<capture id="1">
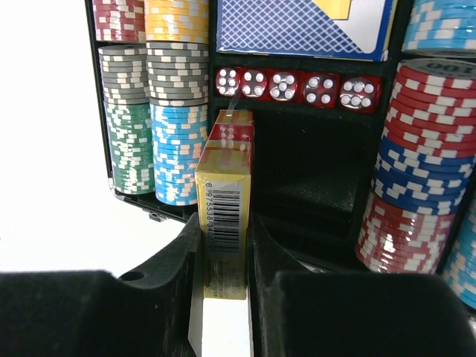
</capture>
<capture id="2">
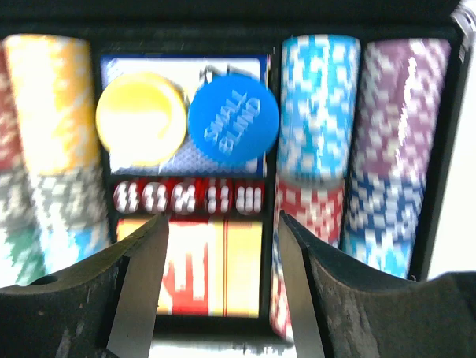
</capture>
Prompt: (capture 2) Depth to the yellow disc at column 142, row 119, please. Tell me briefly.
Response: 16.8 centimetres.

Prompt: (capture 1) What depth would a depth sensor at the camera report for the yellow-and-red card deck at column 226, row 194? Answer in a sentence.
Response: It's about 11.1 centimetres away.

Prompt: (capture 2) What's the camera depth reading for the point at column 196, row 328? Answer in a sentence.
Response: Its depth is about 20.8 centimetres.

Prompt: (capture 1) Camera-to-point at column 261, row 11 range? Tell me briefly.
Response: Depth: 15.3 centimetres.

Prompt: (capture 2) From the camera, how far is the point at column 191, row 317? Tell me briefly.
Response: Around 21.1 centimetres.

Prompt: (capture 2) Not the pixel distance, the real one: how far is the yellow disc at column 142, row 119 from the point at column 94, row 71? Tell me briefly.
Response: Estimated: 3.8 centimetres.

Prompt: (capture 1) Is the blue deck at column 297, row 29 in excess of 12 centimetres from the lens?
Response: yes

